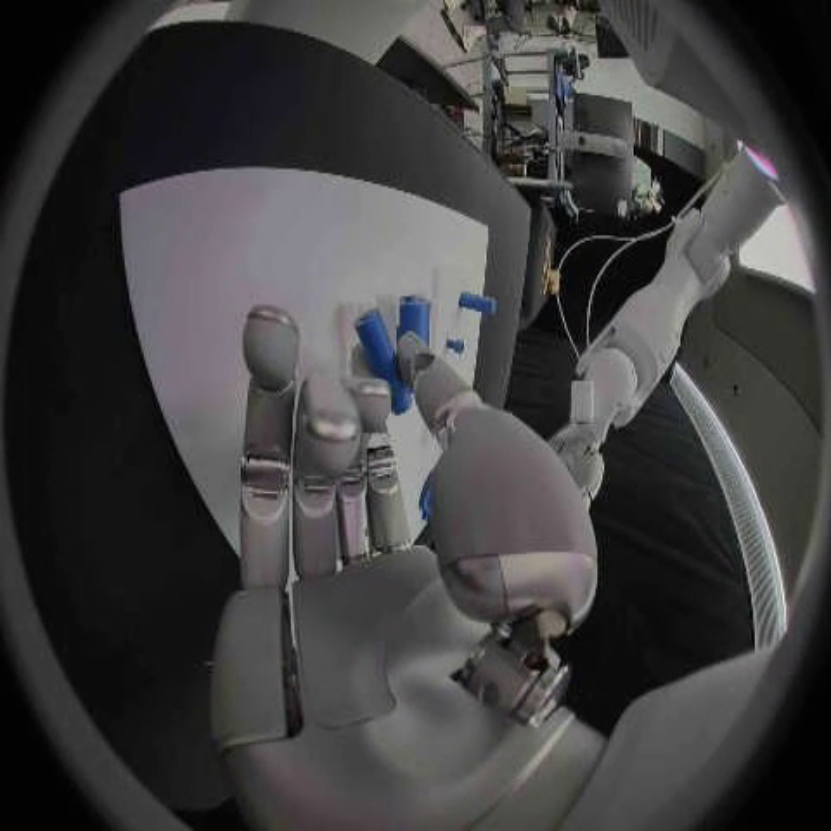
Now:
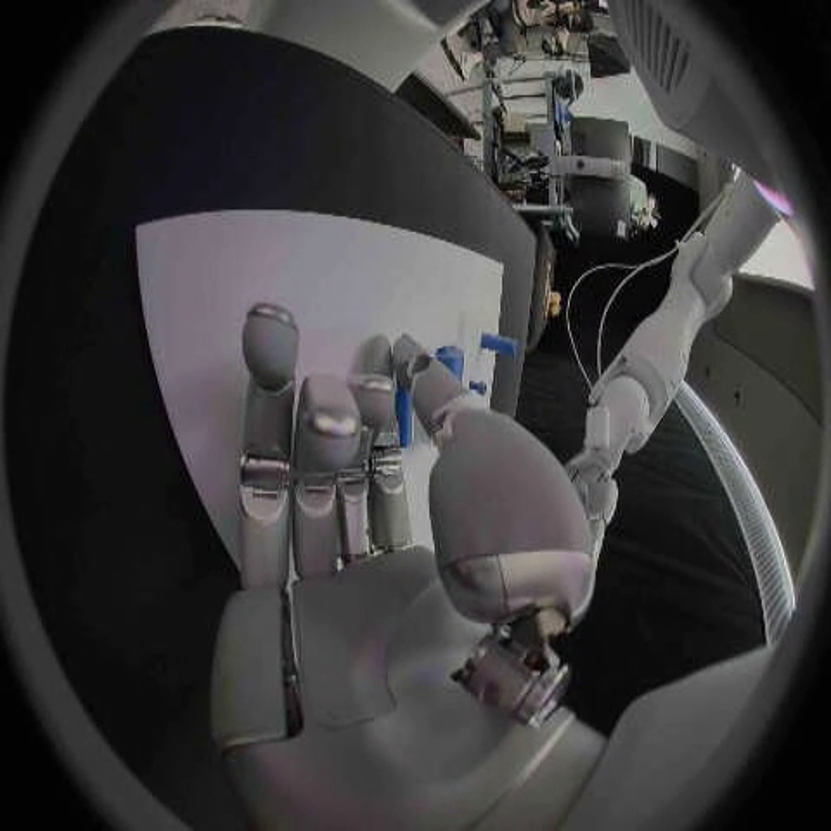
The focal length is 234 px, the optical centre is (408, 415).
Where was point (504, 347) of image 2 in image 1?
[483, 305]
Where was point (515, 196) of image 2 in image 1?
[514, 170]
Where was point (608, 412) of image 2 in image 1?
[594, 384]
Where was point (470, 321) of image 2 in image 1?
[446, 278]
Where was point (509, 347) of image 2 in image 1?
[488, 305]
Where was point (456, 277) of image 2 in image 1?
[433, 234]
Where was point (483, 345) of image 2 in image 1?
[462, 303]
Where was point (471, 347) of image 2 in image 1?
[447, 302]
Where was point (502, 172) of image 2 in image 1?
[502, 144]
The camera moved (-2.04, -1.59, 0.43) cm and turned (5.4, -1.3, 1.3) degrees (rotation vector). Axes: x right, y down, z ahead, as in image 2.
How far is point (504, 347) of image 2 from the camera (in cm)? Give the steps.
Match in image 1: (483, 305)
Lens distortion: too large to triangulate
Estimated depth ≈ 26.1 cm
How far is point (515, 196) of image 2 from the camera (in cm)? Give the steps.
Match in image 1: (514, 170)
Lens distortion: too large to triangulate
Estimated depth ≈ 112.1 cm
